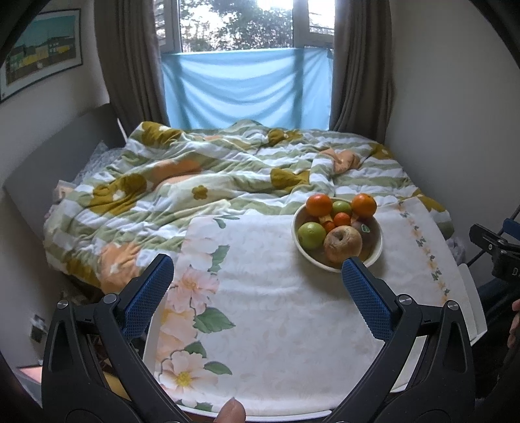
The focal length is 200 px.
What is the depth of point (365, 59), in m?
1.007
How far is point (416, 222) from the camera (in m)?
0.417
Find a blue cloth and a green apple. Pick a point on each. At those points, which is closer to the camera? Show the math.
Blue cloth: pixel (273, 87), depth ≈ 134.8 cm
Green apple: pixel (311, 232), depth ≈ 35.6 cm
Depths: 35.6 < 134.8
Answer: green apple
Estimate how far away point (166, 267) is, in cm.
10.0
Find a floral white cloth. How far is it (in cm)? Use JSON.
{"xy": [259, 326], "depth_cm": 27.4}
